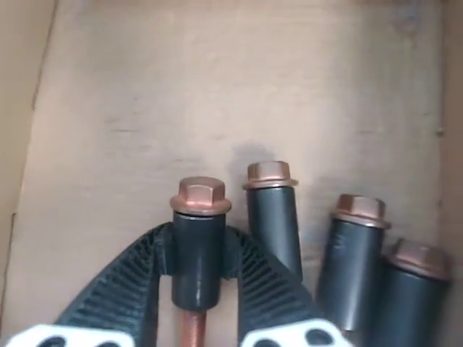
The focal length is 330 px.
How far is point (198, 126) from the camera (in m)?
0.155
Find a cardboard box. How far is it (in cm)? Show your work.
Location: (145, 87)
Endpoints: (24, 172), (438, 172)
Apparent span = 438 - 24 = 414 px
Actual span ≈ 19.6 cm
Depth = focal length · actual span / apparent span = 330 · 19.6 / 414 = 15.6 cm
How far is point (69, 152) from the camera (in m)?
0.166
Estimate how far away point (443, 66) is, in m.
0.138
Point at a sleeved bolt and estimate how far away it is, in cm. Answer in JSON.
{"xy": [200, 199], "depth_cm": 11.1}
